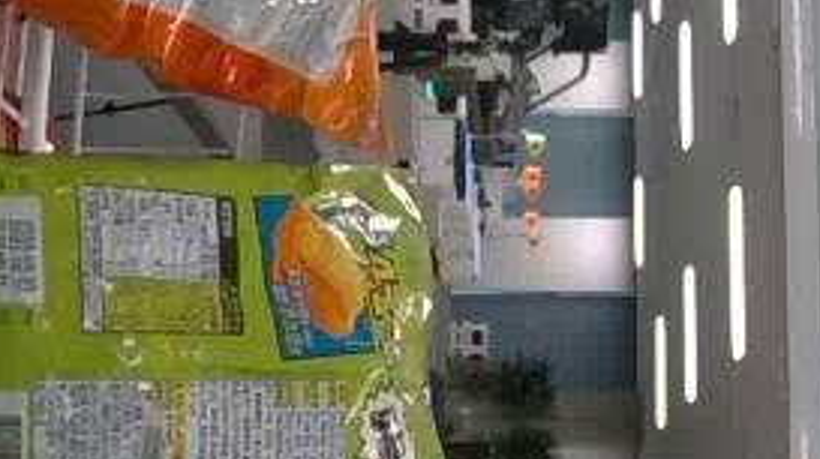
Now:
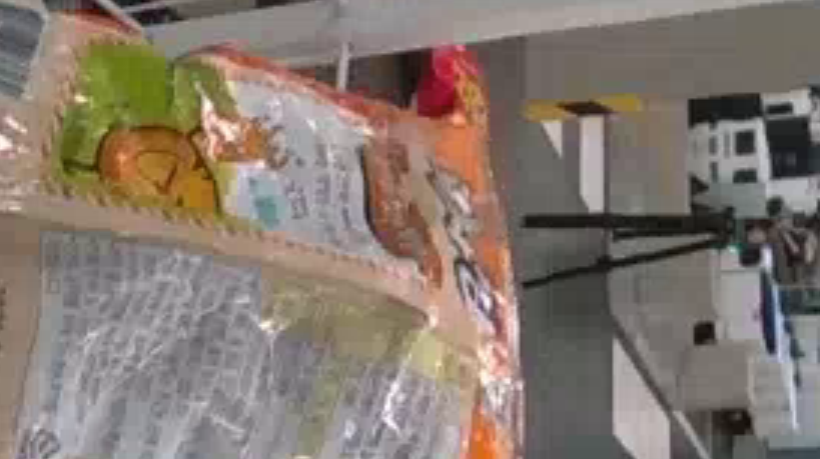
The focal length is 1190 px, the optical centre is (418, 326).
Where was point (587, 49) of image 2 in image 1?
out of view
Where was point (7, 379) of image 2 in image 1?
out of view
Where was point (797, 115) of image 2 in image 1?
out of view
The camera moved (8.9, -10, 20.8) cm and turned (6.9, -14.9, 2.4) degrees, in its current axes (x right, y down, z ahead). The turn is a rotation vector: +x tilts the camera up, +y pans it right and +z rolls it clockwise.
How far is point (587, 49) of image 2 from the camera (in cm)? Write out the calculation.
In image 1: out of view, so can't triangulate
Estimated depth ~ 230.6 cm
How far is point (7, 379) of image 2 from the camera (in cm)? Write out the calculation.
In image 1: out of view, so can't triangulate
Estimated depth ~ 25.0 cm
